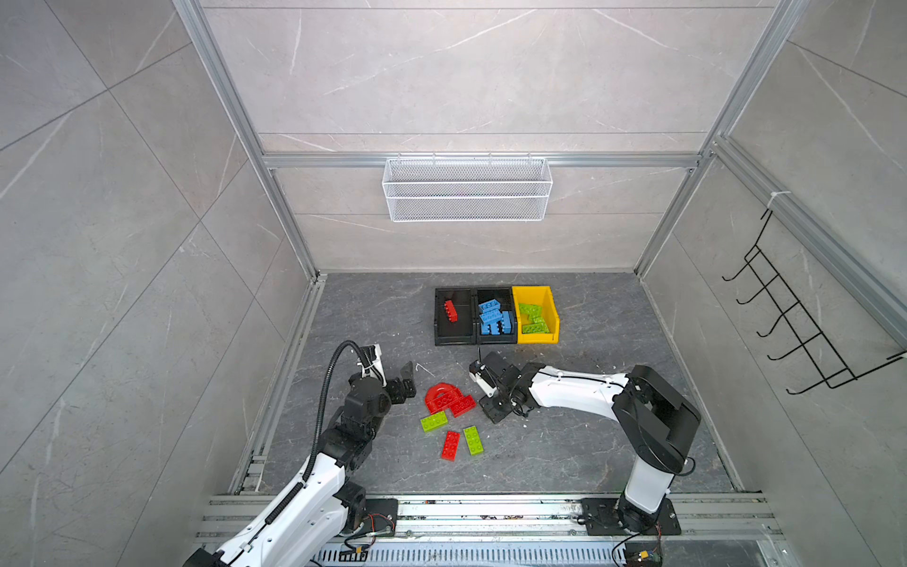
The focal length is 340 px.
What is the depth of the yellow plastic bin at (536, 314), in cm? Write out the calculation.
Edge pixels: (533, 283), (539, 344)
Actual span ~ 19.7 cm
Apparent span = sqrt((539 - 533)**2 + (344 - 283)**2) = 61 px
Depth = focal length * actual span / apparent span = 340 * 19.7 / 61 = 109.8 cm
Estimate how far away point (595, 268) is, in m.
1.273
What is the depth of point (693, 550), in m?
0.718
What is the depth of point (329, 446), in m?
0.588
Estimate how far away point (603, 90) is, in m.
0.820
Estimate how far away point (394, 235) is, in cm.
114.5
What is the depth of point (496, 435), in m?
0.867
